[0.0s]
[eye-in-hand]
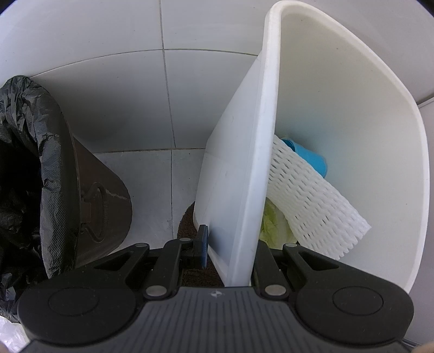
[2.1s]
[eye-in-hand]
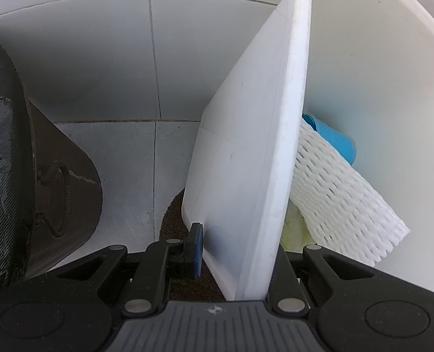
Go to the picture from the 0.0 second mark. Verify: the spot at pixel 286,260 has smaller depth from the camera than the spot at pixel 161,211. Yep
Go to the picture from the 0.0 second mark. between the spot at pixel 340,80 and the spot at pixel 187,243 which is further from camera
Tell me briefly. the spot at pixel 340,80
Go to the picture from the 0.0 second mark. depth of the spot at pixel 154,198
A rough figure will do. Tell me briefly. Its depth is about 39 cm.
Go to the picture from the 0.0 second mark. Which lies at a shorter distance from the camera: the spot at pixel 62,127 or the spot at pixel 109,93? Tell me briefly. The spot at pixel 62,127 is closest.
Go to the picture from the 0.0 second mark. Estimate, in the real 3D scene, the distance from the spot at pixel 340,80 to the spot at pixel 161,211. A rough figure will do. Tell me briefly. Just about 37 cm.
